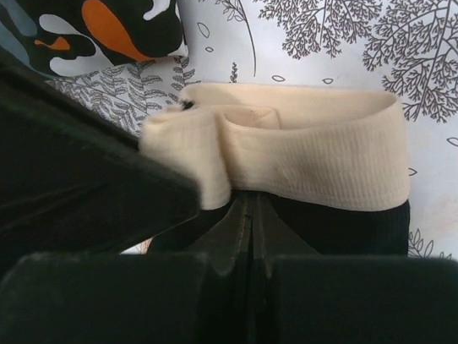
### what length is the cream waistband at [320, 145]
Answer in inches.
3.4

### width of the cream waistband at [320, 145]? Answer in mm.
45

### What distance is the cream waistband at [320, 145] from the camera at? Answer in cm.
10.6

